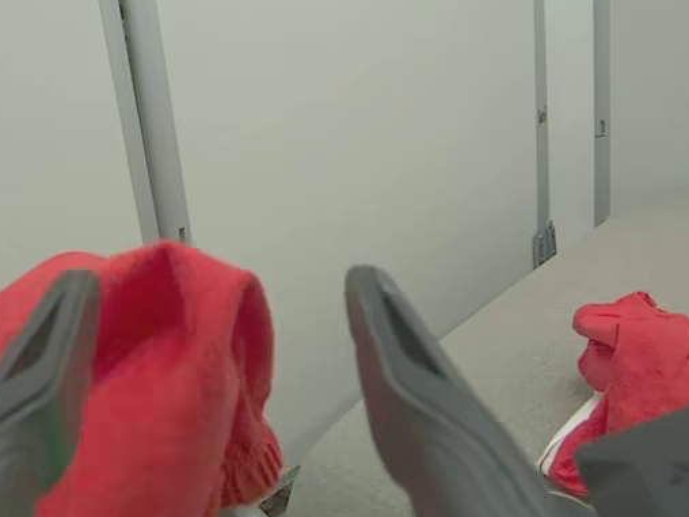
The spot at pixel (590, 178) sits 60.7 inches from the camera.
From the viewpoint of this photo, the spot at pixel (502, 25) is 53.1 inches away.
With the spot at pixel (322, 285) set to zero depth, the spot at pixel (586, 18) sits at 15.2 inches.
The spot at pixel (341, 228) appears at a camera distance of 40.7 inches.
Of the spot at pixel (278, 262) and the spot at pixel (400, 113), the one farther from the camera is the spot at pixel (400, 113).
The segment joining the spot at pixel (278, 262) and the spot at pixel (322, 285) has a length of 4.4 inches.
